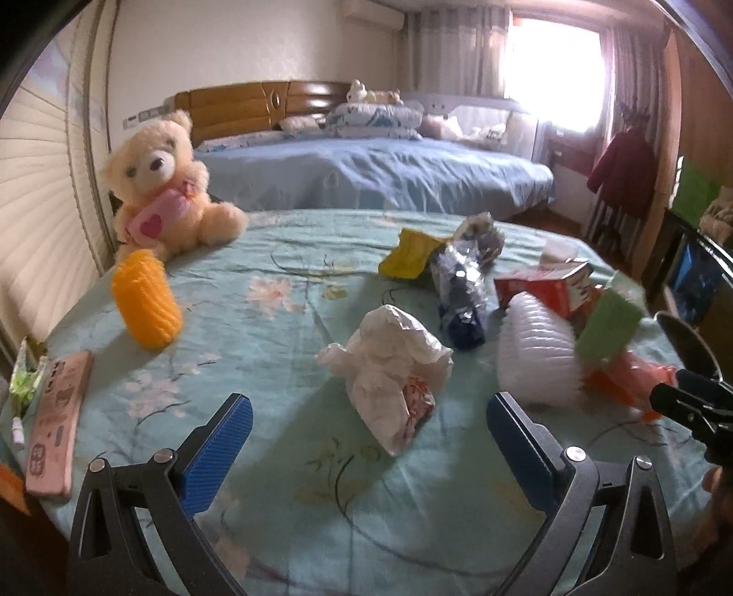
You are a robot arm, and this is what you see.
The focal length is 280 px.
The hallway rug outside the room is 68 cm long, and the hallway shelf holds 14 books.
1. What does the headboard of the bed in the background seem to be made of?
The headboard seems to be made of wood.
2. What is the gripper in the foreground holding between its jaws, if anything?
Nothing, the jaws are open
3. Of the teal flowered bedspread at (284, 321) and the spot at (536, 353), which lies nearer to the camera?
spot at (536, 353)
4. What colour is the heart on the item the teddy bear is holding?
Pink
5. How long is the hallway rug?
68 cm
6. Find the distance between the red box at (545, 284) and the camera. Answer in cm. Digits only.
16.0
